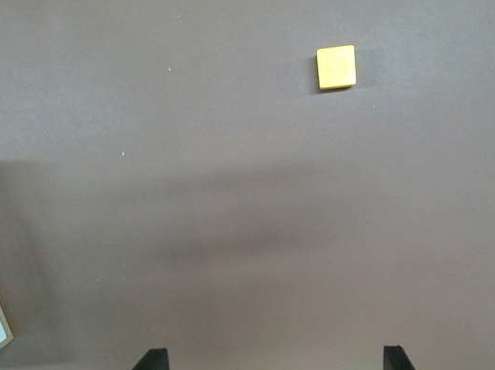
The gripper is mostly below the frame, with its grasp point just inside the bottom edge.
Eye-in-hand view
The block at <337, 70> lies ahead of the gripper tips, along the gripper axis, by 14 inches.
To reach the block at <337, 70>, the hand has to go right.
